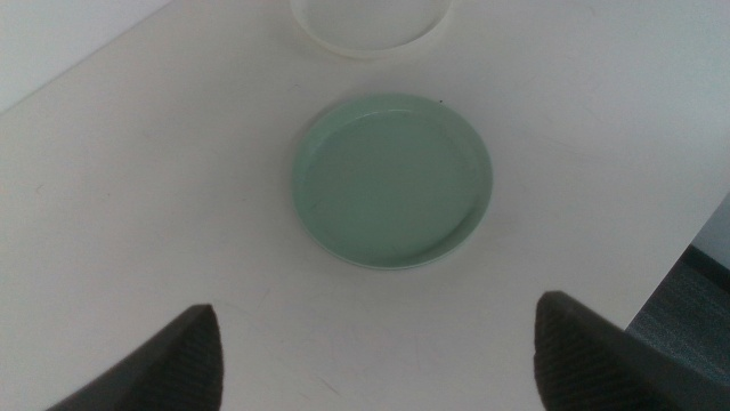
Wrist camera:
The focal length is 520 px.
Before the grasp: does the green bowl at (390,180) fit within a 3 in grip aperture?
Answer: no
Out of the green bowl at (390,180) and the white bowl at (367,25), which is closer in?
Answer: the green bowl
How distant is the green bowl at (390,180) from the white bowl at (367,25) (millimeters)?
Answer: roughly 229 mm
